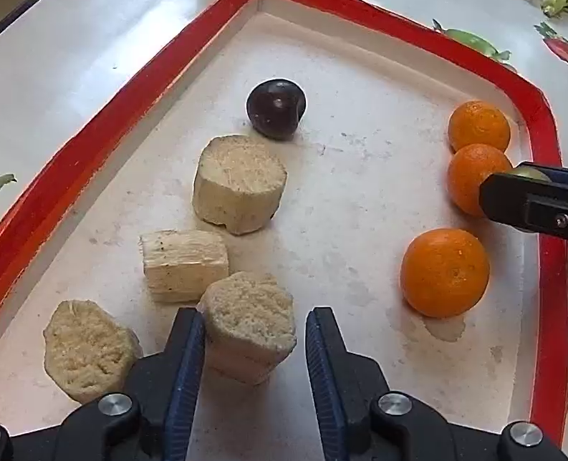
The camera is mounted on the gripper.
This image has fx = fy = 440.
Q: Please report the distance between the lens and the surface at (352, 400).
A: Around 8.5 cm
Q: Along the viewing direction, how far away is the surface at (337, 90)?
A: Around 23.6 cm
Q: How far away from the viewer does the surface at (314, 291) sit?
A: Around 16.9 cm
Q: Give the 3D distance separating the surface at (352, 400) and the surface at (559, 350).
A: Around 11.7 cm
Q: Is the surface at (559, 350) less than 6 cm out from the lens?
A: No
